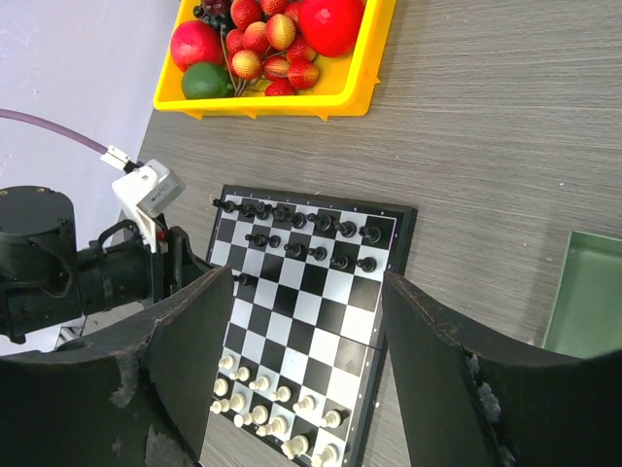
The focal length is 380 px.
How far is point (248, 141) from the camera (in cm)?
54.1
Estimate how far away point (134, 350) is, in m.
0.07
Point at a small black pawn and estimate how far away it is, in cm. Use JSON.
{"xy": [367, 265], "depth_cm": 37.7}
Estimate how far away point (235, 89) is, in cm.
54.0
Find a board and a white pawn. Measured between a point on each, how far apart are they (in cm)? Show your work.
Board: at (305, 330), depth ≈ 41.2 cm
White pawn: at (296, 447), depth ≈ 37.9 cm
Offset in the image plane ≈ 10.9 cm
Depth offset = 41.2 − 37.9 = 3.3 cm
Straight-line distance = √(offset in the image plane² + depth offset²) = √(10.9² + 3.3²) = 11.4 cm
